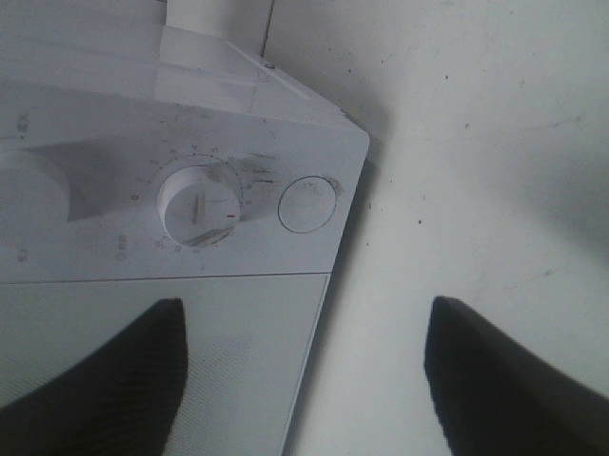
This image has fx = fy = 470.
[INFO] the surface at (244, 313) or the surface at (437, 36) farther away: The surface at (244, 313).
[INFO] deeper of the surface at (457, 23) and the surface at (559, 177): The surface at (457, 23).
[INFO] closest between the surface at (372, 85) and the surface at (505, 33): The surface at (505, 33).
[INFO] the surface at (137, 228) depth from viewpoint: 23.3 cm.
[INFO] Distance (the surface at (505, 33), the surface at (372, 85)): 10.1 cm.
